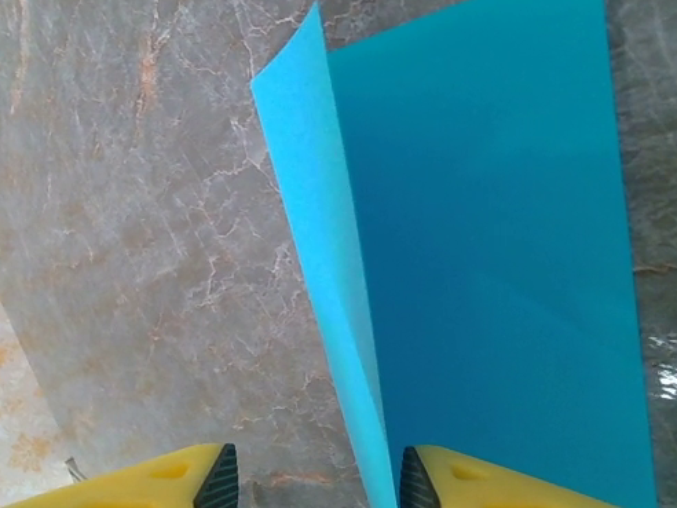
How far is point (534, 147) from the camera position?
0.10 meters

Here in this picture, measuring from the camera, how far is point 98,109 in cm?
23.4

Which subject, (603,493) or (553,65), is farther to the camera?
(603,493)

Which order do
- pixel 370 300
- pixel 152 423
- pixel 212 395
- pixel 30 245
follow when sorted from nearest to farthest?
1. pixel 370 300
2. pixel 212 395
3. pixel 152 423
4. pixel 30 245

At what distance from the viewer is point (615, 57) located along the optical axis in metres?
0.09

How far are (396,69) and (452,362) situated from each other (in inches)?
2.72

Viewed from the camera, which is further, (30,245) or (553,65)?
(30,245)

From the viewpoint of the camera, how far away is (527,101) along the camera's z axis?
9.9 cm

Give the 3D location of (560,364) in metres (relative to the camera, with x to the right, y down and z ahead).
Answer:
(0.046, 0.023, 0.114)

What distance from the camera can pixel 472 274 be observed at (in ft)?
0.39

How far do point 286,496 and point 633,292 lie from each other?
0.19 meters

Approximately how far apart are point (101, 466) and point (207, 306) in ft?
1.38

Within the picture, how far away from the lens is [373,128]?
4.85 inches

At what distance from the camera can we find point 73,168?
0.923ft

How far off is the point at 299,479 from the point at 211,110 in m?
0.15

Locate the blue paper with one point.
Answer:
(491, 214)

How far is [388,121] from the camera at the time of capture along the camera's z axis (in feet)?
0.39

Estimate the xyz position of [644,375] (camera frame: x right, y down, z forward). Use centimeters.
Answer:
(5.9, 2.3, 10.5)
